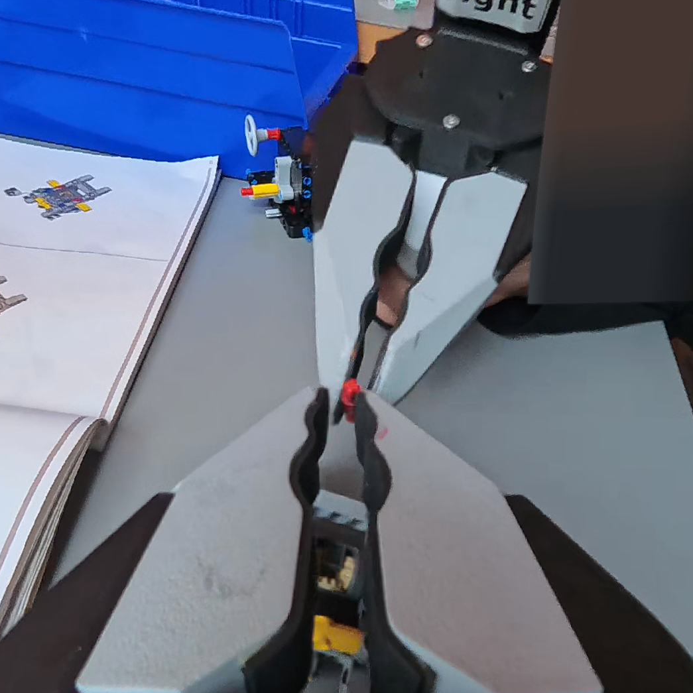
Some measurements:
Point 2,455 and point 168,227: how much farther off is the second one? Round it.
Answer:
16 cm
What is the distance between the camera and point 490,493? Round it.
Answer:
9 cm
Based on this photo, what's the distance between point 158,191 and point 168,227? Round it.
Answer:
5 cm
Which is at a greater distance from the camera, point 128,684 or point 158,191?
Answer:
point 158,191
